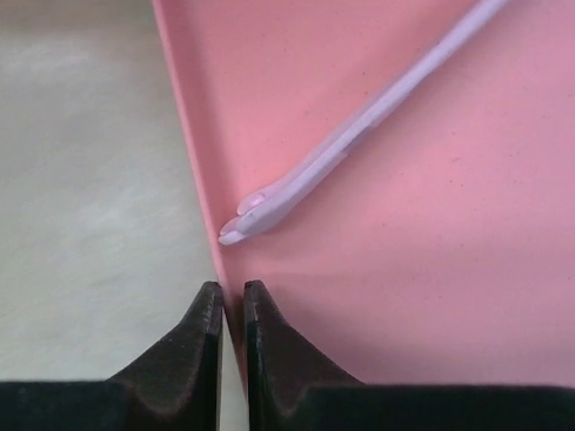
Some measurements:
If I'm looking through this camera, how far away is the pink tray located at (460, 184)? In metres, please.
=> about 0.149 metres
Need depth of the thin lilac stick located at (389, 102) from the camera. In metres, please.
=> about 0.145 metres
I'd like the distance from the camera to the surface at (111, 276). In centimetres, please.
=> about 15.9 centimetres
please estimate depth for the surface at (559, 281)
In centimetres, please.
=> about 14.7 centimetres
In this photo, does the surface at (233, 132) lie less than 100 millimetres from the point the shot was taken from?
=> no
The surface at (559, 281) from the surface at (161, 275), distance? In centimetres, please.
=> about 11.5 centimetres
